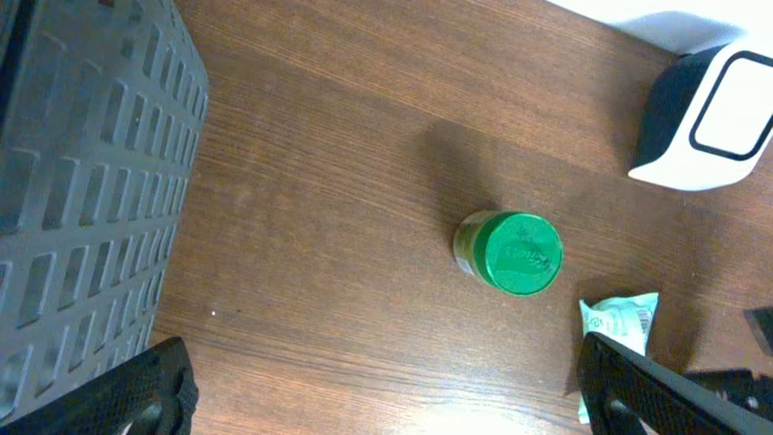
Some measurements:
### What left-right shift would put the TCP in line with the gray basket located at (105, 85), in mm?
Looks like 116 mm left.

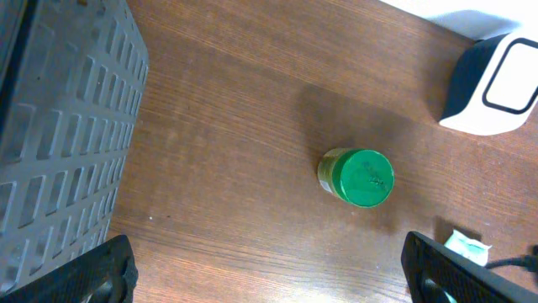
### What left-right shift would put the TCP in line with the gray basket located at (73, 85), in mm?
Looks like 117 mm left.

